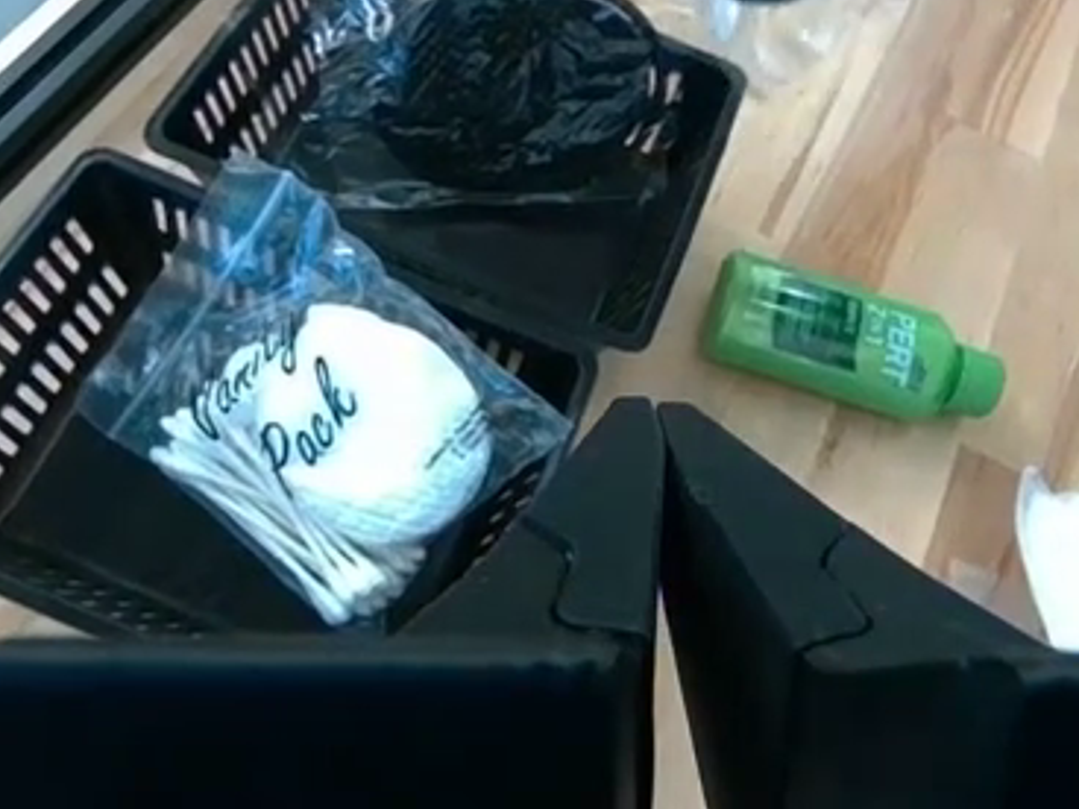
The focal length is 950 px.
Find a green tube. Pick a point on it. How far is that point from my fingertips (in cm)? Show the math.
Where the fingertips would meet: at (650, 460), depth ≈ 11.0 cm
Green tube: at (801, 329), depth ≈ 30.9 cm
Ahead = object depth - fingertip depth = 30.9 - 11.0 = 19.9 cm
Right of the fingertips ≈ 6.8 cm
Down from the fingertips ≈ -0.8 cm
Straight-line distance = √(ahead² + right² + down²) = √(19.9² + 6.8² + (-0.8)²) = 21.0 cm
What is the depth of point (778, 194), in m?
0.36
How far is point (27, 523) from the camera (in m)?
0.26
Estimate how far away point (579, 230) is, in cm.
33.2
